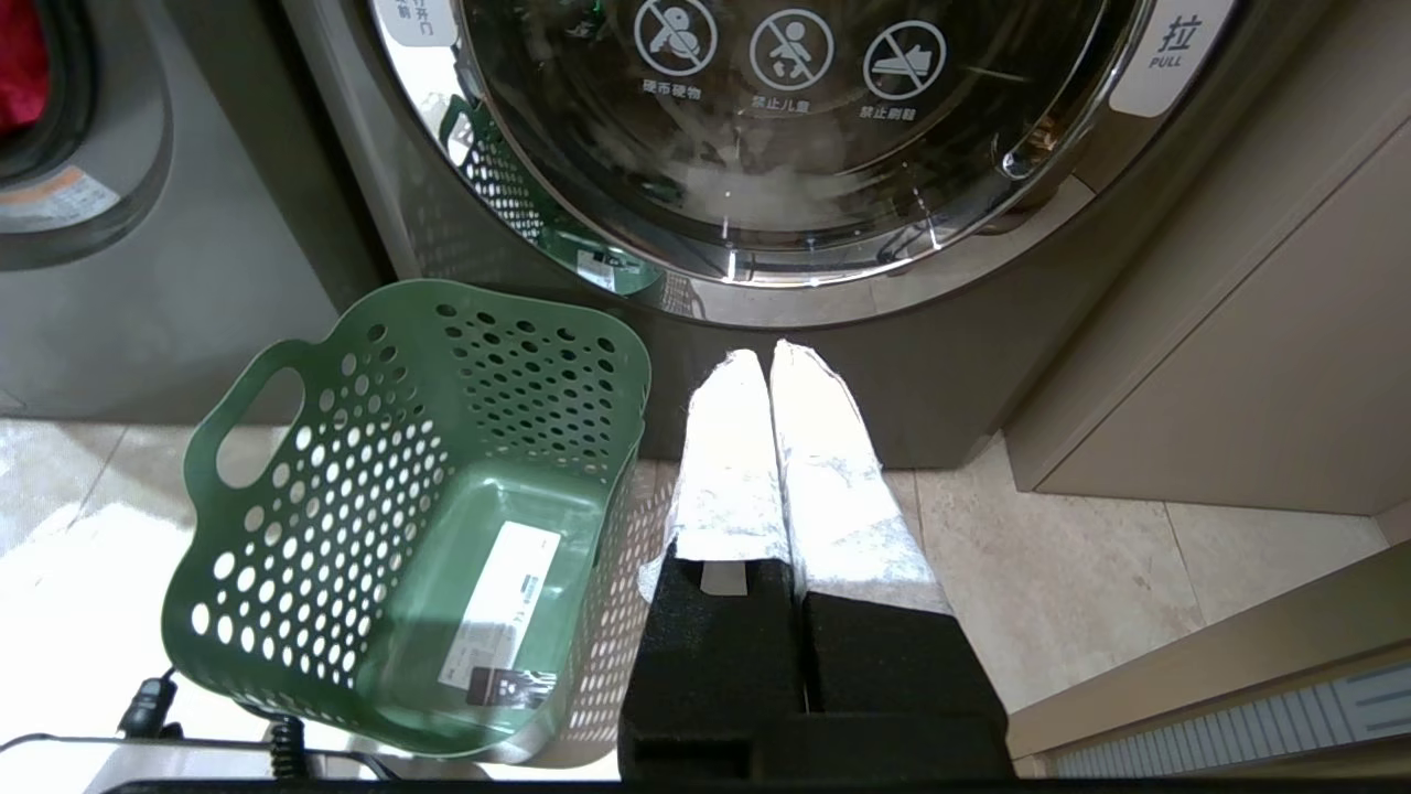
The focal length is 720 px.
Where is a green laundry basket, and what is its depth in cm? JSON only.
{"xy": [384, 604], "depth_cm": 73.3}
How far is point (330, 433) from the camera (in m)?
0.613
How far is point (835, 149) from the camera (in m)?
0.502
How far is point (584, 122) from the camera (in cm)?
49.5
